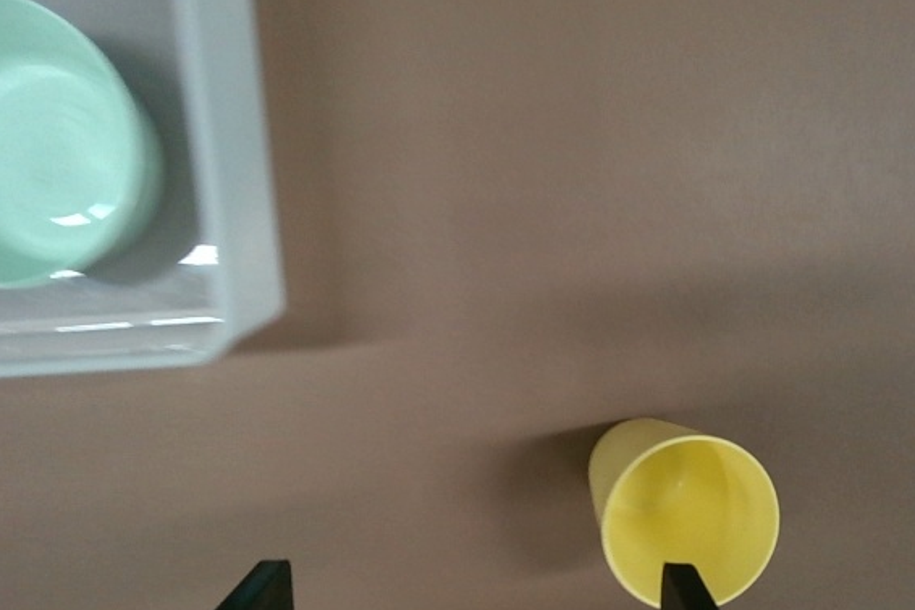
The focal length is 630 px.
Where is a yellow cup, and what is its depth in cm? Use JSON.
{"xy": [681, 494], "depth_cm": 34.2}
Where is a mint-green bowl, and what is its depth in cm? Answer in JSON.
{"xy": [78, 154], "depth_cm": 30.5}
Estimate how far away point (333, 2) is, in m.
0.303
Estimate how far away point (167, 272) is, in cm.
31.5
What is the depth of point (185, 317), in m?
0.318
